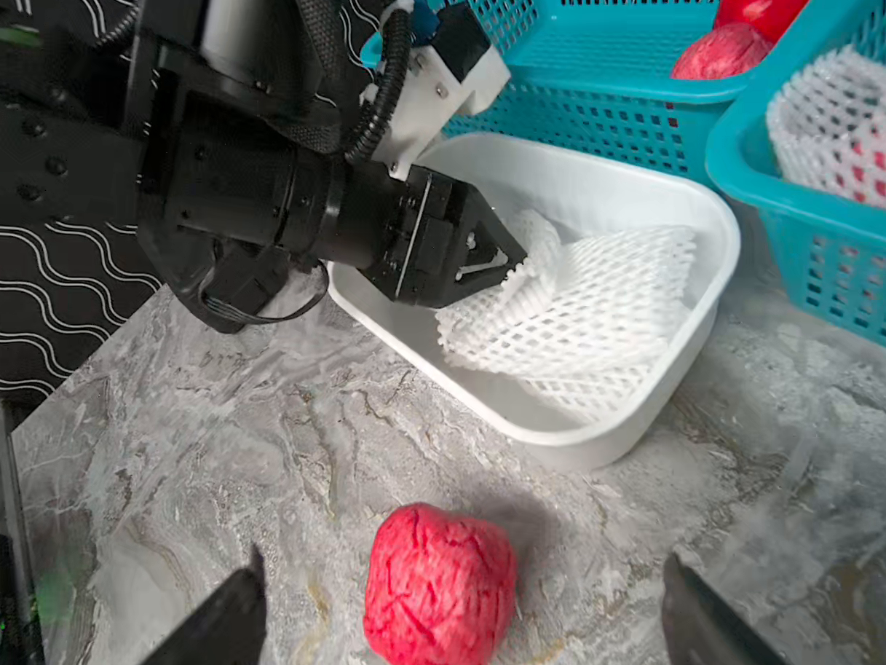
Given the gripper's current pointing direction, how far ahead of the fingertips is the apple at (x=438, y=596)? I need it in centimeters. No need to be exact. Something like 7 centimeters.
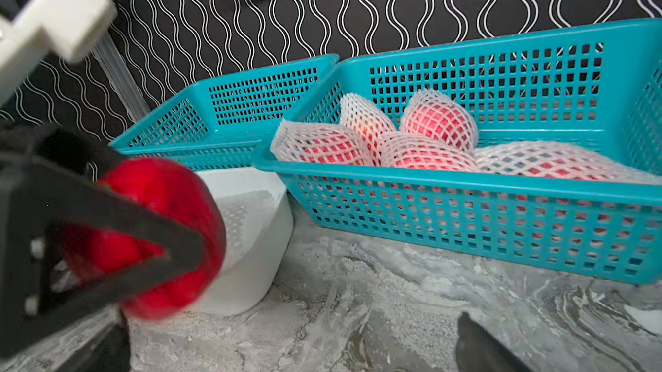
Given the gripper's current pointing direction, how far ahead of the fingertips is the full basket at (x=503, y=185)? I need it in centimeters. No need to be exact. Something like 12 centimeters.
